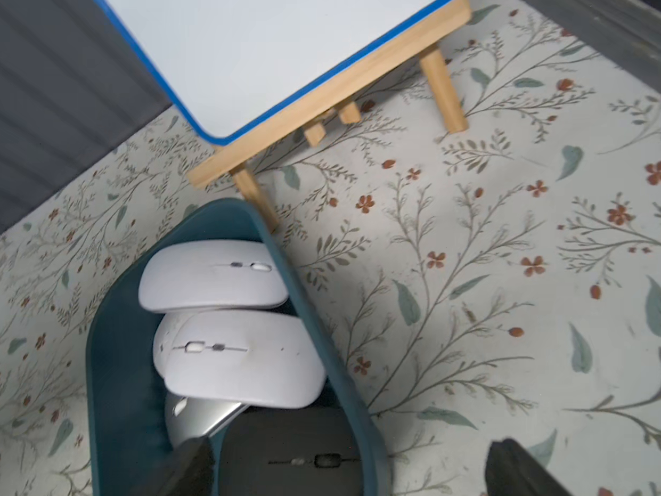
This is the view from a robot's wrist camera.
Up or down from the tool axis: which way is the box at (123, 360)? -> It's down in the gripper's frame.
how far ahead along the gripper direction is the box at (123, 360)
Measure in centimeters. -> About 15.6 centimeters, forward only.
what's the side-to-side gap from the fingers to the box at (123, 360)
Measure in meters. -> Something like 0.185 meters left.
